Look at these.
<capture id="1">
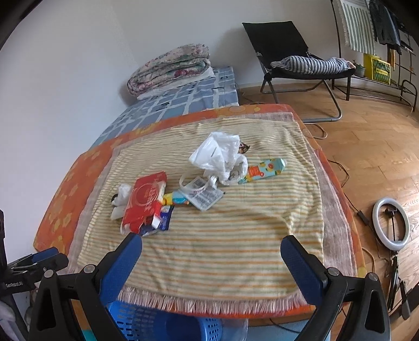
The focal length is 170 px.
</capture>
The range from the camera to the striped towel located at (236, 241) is 0.248 m.
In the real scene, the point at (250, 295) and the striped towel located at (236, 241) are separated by 0.091 m, point to point.
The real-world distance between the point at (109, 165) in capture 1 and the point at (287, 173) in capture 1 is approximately 0.578 m.
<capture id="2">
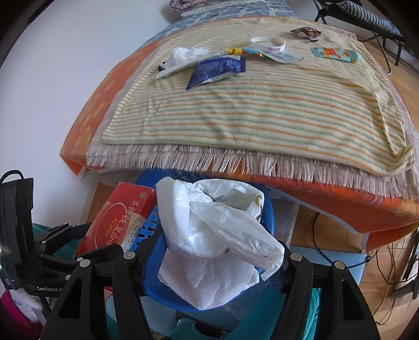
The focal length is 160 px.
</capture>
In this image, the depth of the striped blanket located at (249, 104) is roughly 0.172 m.
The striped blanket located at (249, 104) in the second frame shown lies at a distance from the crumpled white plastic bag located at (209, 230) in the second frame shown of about 0.152 m.
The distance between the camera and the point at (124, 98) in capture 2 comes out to 0.281 m.
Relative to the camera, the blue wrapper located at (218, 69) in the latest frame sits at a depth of 0.184 m.
